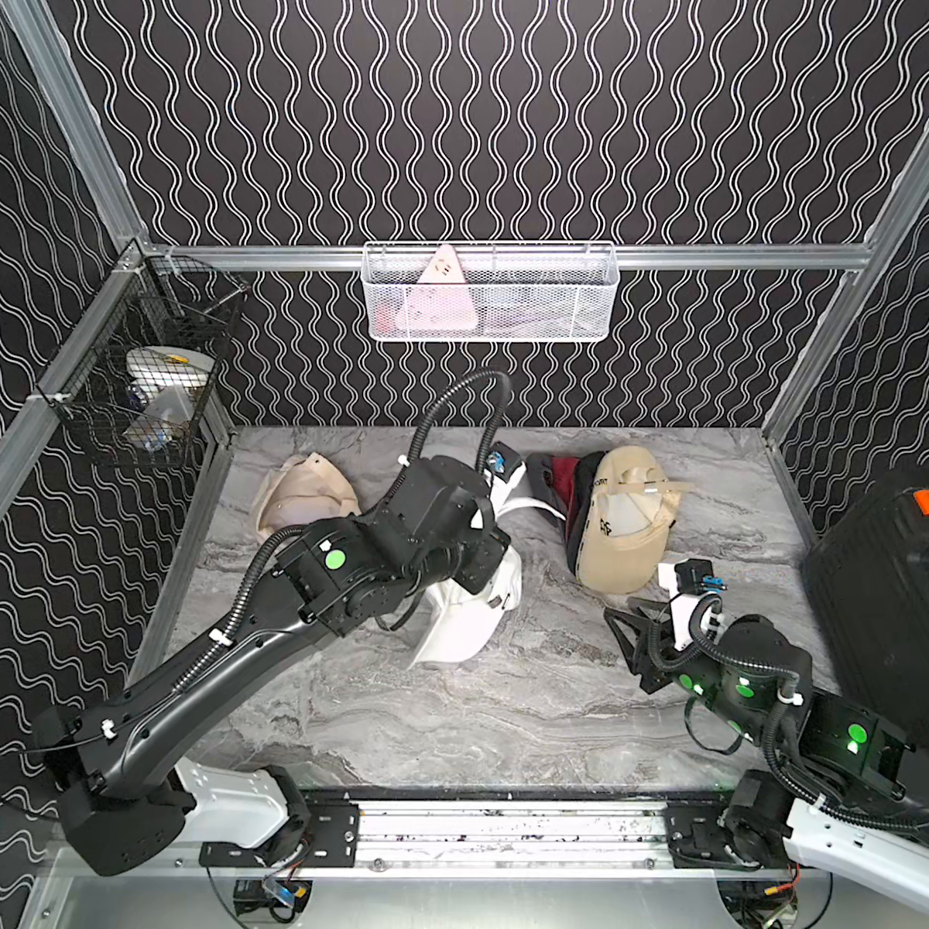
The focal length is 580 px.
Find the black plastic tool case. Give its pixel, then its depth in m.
(909, 584), 0.756 m
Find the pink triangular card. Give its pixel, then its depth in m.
(432, 309), 0.894 m
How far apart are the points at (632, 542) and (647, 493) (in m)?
0.093
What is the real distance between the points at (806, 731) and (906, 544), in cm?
39.5
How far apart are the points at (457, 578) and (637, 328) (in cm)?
71.6
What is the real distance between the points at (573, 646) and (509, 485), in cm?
45.3
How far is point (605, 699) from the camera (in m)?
0.878
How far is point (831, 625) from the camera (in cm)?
90.1
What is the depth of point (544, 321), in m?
0.912
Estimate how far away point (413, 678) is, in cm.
89.8
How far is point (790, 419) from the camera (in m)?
1.214
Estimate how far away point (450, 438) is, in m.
1.239
